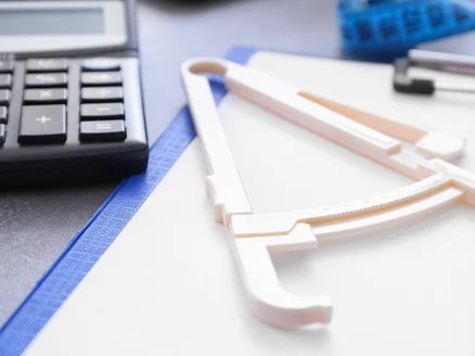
Relative to the camera, the white plastic body fat caliper seen at [348, 215] sits at a depth of 0.436 m.
Relative to the camera, the calculator button seen at [42, 124] sits at a depth of 0.450 m.
Relative to the camera, the spot at pixel [473, 257] sits at a depth of 0.426 m.
Relative to the camera, the spot at pixel [60, 157] sits at a depth of 0.444 m.
